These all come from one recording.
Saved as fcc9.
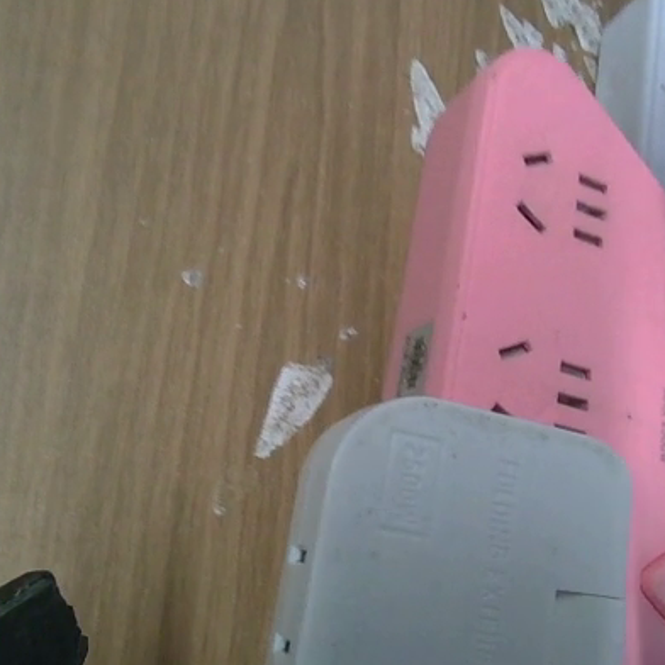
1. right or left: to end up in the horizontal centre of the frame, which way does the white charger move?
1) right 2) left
2) left
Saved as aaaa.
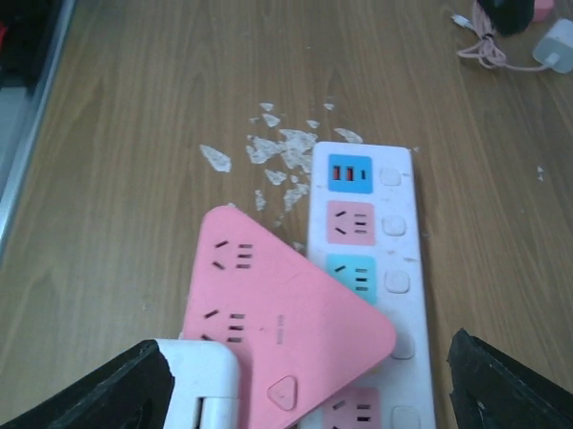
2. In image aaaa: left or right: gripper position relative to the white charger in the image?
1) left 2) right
1) left
